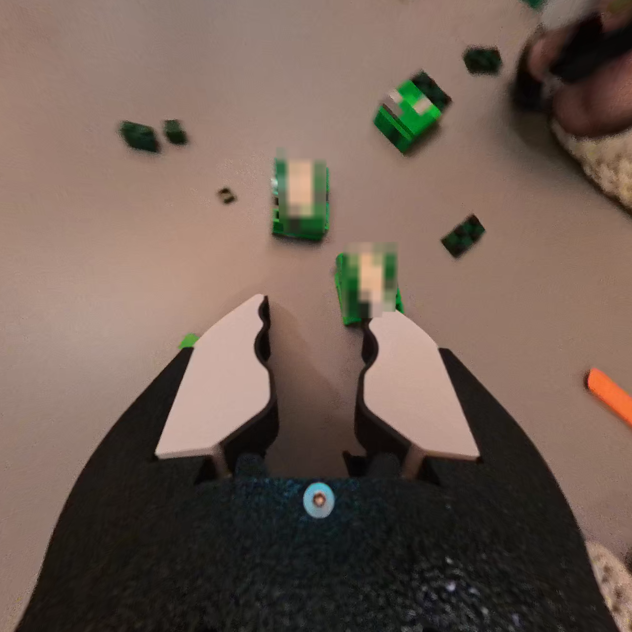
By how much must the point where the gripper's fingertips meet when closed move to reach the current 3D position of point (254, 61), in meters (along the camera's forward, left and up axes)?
(0.037, 0.042, 0.164)

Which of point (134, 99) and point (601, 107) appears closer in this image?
point (134, 99)

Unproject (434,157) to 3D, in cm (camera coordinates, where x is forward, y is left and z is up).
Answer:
(20.1, -8.9, 12.0)

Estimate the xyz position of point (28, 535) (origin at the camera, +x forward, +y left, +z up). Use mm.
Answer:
(111, 121, -92)

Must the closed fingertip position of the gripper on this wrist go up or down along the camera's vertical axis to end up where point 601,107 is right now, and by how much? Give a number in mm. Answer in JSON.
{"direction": "up", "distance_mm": 142}

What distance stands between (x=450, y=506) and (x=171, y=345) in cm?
13.5

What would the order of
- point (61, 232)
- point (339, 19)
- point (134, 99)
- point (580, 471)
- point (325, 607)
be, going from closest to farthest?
point (325, 607)
point (61, 232)
point (134, 99)
point (580, 471)
point (339, 19)

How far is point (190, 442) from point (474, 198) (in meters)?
0.238

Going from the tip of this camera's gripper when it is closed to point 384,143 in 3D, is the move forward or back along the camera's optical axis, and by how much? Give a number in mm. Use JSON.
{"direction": "forward", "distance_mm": 49}

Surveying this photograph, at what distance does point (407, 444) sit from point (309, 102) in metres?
0.218

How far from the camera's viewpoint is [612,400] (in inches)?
7.43

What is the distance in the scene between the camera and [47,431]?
0.119m

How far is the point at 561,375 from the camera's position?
0.624 feet

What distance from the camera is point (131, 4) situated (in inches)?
6.59

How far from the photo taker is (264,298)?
12.1 cm

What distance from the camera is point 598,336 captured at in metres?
0.205

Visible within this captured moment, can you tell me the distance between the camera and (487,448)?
0.062m

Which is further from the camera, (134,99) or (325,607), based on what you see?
(134,99)

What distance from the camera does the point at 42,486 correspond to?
0.378 feet

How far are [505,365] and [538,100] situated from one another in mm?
233

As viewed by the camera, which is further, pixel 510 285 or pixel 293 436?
pixel 510 285

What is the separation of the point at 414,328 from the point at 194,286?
0.378 ft

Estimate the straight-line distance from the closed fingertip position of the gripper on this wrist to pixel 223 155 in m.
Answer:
0.108

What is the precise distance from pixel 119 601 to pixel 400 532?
44 mm

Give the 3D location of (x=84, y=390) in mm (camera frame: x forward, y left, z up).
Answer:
(125, 109, -35)

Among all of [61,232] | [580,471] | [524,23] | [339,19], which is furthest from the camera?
[524,23]

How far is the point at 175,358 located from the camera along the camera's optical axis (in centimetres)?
8.7
